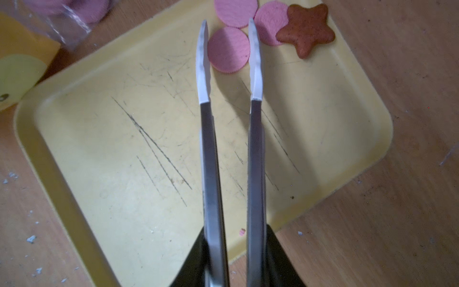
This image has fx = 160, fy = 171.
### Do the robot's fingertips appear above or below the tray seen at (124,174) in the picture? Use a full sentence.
The robot's fingertips appear below the tray seen at (124,174) in the picture.

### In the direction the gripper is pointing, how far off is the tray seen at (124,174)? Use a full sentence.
The fingertips would come level with the tray seen at (124,174) after a forward move of 6.2cm.

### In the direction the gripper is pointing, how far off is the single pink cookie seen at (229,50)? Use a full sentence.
The fingertips would come level with the single pink cookie seen at (229,50) after a forward move of 12.0cm.

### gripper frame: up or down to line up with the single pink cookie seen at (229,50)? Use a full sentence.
To aim directly at the single pink cookie seen at (229,50), the end effector must shift, in its own frame, up.

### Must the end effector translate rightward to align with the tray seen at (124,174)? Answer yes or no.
no

